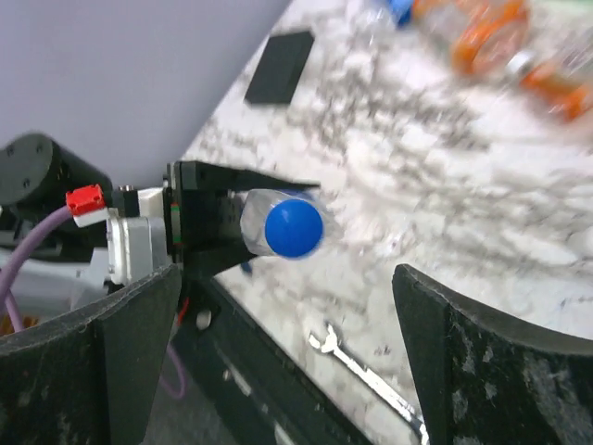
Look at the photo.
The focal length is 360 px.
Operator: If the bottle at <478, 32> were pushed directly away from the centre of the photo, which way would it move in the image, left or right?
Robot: Right.
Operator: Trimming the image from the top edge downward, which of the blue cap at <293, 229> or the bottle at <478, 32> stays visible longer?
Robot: The blue cap.
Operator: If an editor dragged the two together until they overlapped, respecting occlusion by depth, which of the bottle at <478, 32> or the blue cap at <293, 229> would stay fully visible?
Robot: The blue cap.
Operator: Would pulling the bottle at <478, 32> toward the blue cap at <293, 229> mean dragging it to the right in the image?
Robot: No.
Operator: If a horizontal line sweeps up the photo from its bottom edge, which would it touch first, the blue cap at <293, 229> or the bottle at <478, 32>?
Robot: The blue cap.
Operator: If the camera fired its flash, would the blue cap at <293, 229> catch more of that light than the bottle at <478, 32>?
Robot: Yes.
